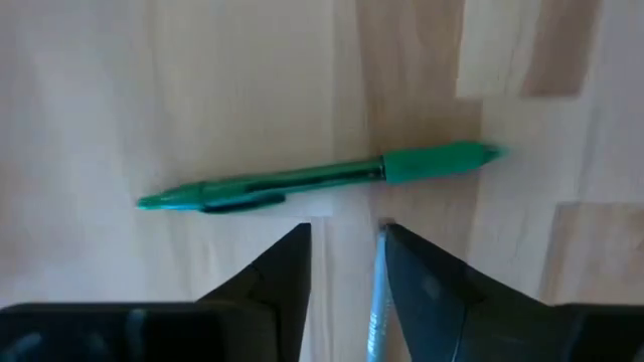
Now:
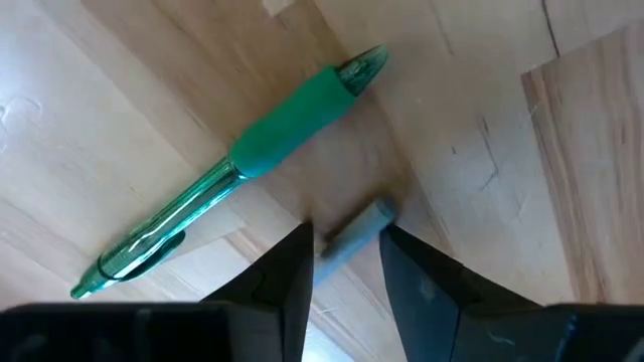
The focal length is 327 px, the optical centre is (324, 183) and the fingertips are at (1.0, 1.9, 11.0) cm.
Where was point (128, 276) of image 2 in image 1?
[215, 208]
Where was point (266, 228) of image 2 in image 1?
[344, 226]
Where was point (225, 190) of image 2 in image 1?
[341, 180]
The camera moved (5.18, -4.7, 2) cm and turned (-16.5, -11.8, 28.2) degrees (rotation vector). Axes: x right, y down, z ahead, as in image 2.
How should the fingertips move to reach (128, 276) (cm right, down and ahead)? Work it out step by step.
In image 1: (215, 208)
Lens distortion: small
With the camera's turn undone = (215, 208) rotated by (16.5, 11.8, -28.2) degrees = (285, 148)
Disparity in x = 285 - 128 = 157 px
Pixels from centre = 285 - 324 = -39 px
Depth = (focal length · move right - pixels from centre · move ahead) / disparity = (327 · 5.18 - (-39) · 2) / 157 = (1693.86 - (-78)) / 157 = 1771.86 / 157 = 11.3 cm
Right of the camera = (x - centre x) · depth / focal length = (128 - 324) · 11.3 / 327 = -6.8 cm
Down from the camera = (y - centre y) · depth / focal length = (276 - 183) · 11.3 / 327 = 3.2 cm
From the fingertips = (right, down, depth) - fingertips = (-6.8, 3.2, 11.3) - (1.0, 1.9, 11.0) = (-7.8, 1.3, 0.3) cm
Would closing now pinch that exact spot? no
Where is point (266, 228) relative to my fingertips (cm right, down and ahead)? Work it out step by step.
In image 1: (344, 226)
Lens distortion: small
With the camera's turn undone = (344, 226) rotated by (16.5, 11.8, -28.2) degrees = (407, 102)
Disparity in x = 407 - 266 = 141 px
Pixels from centre = 407 - 324 = 83 px
Depth = (focal length · move right - pixels from centre · move ahead) / disparity = (327 · 5.18 - 83 · 2) / 141 = (1693.86 - 166) / 141 = 1527.86 / 141 = 10.8 cm
Right of the camera = (x - centre x) · depth / focal length = (266 - 324) · 10.8 / 327 = -1.9 cm
Down from the camera = (y - centre y) · depth / focal length = (228 - 183) · 10.8 / 327 = 1.5 cm
From the fingertips = (right, down, depth) - fingertips = (-1.9, 1.5, 10.8) - (1.0, 1.9, 11.0) = (-2.9, -0.4, -0.2) cm
Would closing now pinch that exact spot? maybe
